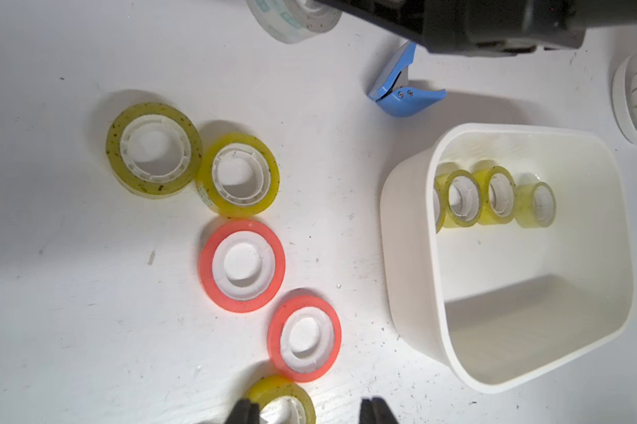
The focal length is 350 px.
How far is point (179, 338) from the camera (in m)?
0.201
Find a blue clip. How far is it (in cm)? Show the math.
Position in the image: (398, 99)
Endpoints: (387, 63), (418, 111)
Size in the image = sqrt((418 - 387)**2 + (111 - 63)**2) = 57 px
Real size ~ 4.3 cm
Depth = focal length * real size / size in the image = 350 * 4.3 / 57 = 26.4 cm
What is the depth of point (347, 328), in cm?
25.2
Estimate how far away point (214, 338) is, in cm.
20.9
